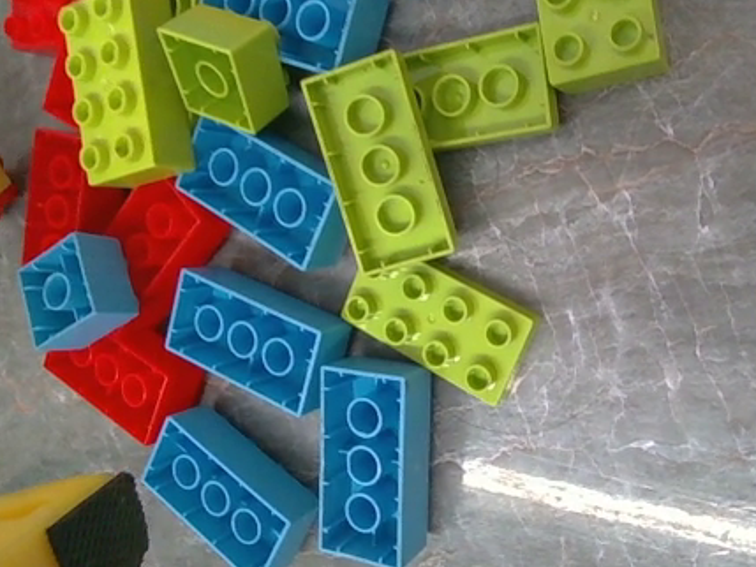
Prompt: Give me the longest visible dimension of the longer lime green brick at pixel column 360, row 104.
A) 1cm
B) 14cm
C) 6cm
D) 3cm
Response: C

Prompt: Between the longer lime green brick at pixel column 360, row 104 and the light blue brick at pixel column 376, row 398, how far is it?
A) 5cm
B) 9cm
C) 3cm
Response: B

